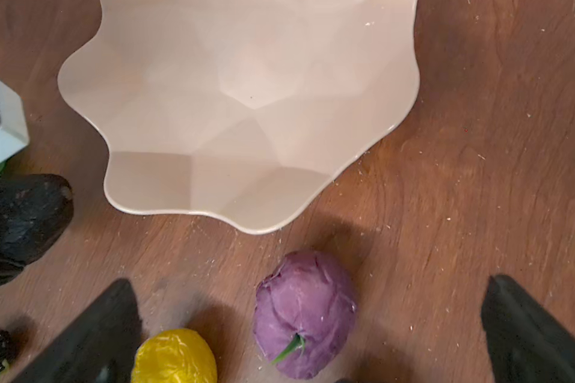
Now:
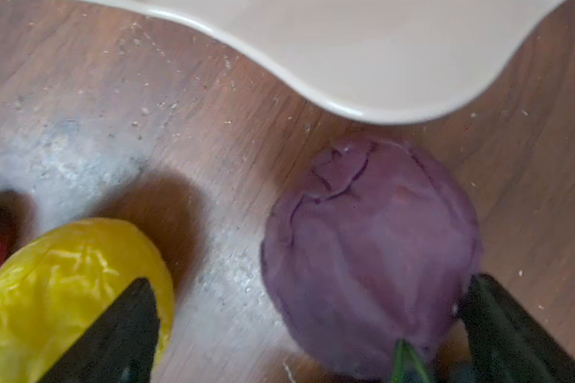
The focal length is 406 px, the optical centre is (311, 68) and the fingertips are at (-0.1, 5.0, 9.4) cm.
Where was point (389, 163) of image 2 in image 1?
[295, 258]
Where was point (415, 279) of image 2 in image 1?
[301, 305]
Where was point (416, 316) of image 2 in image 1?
[301, 321]
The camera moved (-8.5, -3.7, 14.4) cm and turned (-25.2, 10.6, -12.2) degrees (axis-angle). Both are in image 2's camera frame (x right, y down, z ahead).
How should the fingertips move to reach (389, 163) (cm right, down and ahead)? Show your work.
Same point in image 1: (295, 258)
Lens distortion: small
With the camera's turn undone = (295, 258) rotated by (25.2, -10.6, 12.2) degrees = (204, 56)
Disparity in x = 204 - 389 = -185 px
Pixels from centre = 204 - 311 = -107 px
Depth = (focal length * move right - pixels from centre * move ahead) / disparity = (406 * (-8.5) - (-107) * 14.4) / (-185) = (-3451 - (-1540.8)) / (-185) = -1910.2 / (-185) = 10.3 cm
Right of the camera ≈ 2.0 cm
Down from the camera ≈ 2.2 cm
From the fingertips = (right, down, depth) - fingertips = (2.0, 2.2, 10.3) - (-0.1, 5.0, 9.4) = (2.1, -2.8, 0.9) cm
Between the fingers? no
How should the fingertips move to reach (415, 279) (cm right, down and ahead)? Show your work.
Same point in image 1: (301, 305)
Lens distortion: small
With the camera's turn undone = (301, 305) rotated by (25.2, -10.6, 12.2) degrees = (203, 94)
Disparity in x = 203 - 415 = -212 px
Pixels from centre = 203 - 311 = -108 px
Depth = (focal length * move right - pixels from centre * move ahead) / disparity = (406 * (-8.5) - (-108) * 14.4) / (-212) = (-3451 - (-1555.2)) / (-212) = -1895.8 / (-212) = 8.9 cm
Right of the camera ≈ 2.3 cm
Down from the camera ≈ 4.4 cm
From the fingertips = (right, down, depth) - fingertips = (2.3, 4.4, 8.9) - (-0.1, 5.0, 9.4) = (2.4, -0.6, -0.5) cm
Between the fingers? maybe
